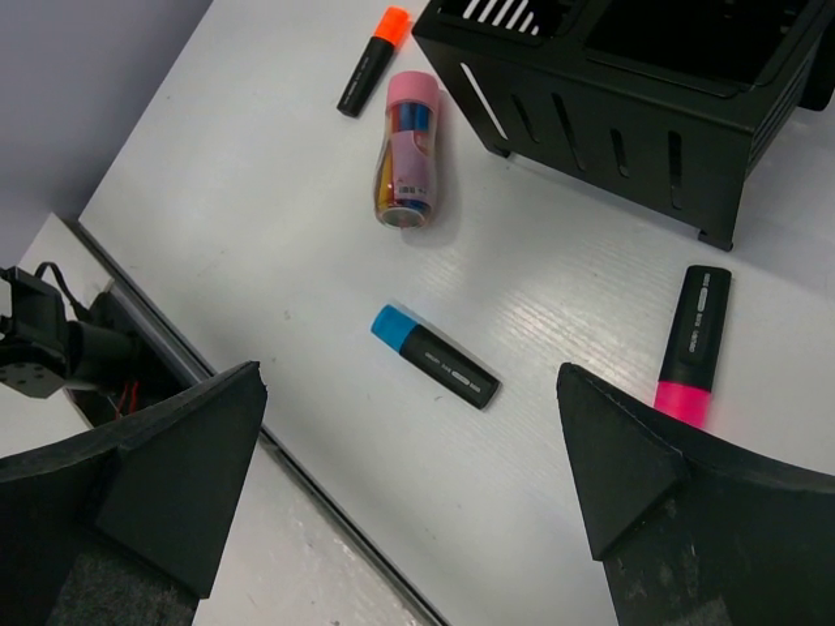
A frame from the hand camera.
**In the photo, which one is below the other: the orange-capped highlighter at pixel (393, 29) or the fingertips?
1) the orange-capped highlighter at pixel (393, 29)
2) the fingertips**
2) the fingertips

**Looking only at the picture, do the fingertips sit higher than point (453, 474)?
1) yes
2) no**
1) yes

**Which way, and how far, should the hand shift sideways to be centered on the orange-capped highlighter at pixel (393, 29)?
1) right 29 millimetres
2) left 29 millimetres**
2) left 29 millimetres

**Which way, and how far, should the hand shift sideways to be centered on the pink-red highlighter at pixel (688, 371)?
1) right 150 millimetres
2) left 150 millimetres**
1) right 150 millimetres

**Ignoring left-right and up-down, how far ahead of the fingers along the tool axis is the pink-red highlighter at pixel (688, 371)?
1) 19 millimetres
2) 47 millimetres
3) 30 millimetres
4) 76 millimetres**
4) 76 millimetres

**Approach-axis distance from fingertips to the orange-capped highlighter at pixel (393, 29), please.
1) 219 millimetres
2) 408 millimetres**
2) 408 millimetres

